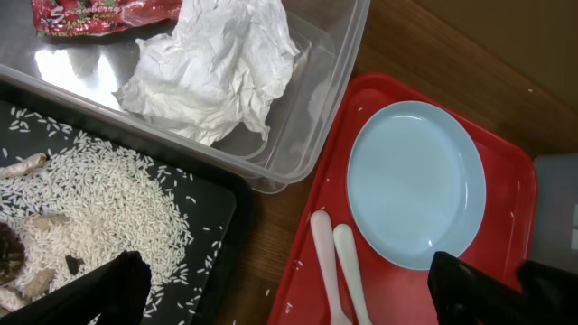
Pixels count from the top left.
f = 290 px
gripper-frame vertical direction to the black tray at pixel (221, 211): Down.
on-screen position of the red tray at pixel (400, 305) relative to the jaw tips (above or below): Below.
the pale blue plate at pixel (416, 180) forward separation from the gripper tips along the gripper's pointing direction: 22.7 cm.
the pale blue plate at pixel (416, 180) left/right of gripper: Right.
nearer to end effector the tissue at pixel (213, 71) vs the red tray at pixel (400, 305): The tissue.
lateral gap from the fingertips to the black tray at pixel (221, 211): 6.3 cm left.
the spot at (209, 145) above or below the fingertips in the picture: Above.
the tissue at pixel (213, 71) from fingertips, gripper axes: 6.3 cm left, 3.3 cm up, 18.2 cm forward.
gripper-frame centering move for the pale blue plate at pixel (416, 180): 14.9 cm right, 9.5 cm down.
